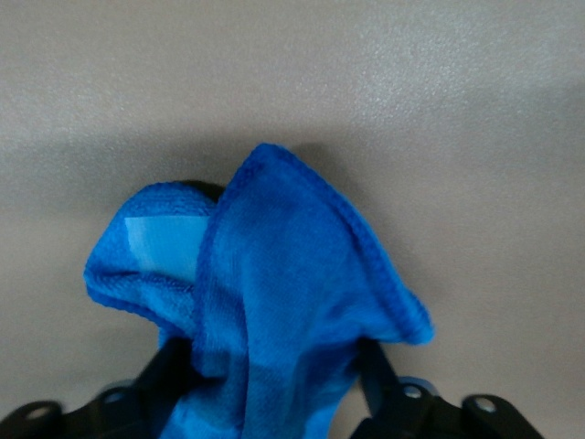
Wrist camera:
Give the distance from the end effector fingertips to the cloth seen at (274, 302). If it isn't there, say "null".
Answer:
6 centimetres
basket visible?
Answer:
No
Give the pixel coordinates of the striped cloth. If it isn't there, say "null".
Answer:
null
